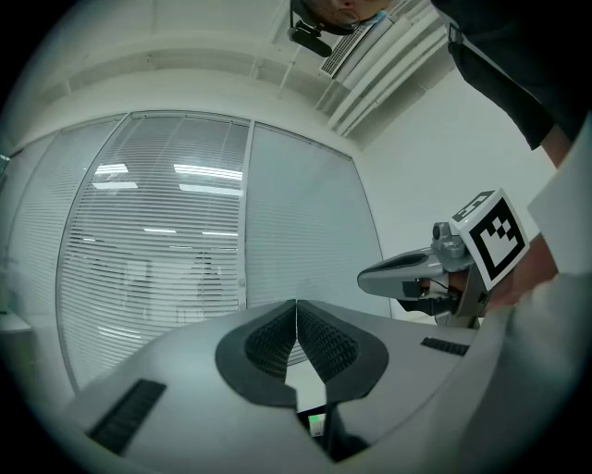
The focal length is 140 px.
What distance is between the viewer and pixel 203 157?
650 mm

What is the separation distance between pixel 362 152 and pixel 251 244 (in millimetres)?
1741

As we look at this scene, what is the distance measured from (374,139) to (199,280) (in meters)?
2.06

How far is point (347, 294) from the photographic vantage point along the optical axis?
0.80 metres

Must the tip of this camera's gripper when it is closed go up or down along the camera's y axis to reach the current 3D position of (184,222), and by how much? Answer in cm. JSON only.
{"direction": "up", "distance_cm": 11.6}

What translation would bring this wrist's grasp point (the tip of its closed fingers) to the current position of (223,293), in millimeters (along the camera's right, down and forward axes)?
(-313, 188, 413)

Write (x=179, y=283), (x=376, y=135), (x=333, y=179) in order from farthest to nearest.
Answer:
1. (x=376, y=135)
2. (x=333, y=179)
3. (x=179, y=283)

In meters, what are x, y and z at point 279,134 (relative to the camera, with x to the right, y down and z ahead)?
(-0.133, -0.835, 0.991)

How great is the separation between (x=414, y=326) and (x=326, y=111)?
2.38 metres

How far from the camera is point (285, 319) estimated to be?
8.7cm

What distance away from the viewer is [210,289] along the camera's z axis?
0.51 m

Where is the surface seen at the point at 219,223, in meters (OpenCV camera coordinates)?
(-0.357, -0.061, 0.603)

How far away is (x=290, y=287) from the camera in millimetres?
660

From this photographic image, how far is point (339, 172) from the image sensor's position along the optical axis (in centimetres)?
117.2

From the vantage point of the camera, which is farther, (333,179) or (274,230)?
(333,179)

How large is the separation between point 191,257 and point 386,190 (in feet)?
5.13

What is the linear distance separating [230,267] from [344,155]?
59.37 inches

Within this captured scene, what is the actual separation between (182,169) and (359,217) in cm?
124.8

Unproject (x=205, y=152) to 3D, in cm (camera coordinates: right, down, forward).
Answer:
(-53.2, -49.8, 66.5)

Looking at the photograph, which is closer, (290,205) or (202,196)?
(202,196)

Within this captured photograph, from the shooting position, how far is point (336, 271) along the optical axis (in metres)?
0.81

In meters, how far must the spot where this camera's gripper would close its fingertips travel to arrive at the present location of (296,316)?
0.02

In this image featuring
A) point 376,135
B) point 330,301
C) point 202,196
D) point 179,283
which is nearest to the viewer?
point 179,283

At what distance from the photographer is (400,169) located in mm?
1061

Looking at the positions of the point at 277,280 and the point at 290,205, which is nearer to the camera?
the point at 277,280

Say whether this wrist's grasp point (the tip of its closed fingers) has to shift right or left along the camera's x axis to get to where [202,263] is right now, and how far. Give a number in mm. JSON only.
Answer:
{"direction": "left", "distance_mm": 406}

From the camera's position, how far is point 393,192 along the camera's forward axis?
1.10 m
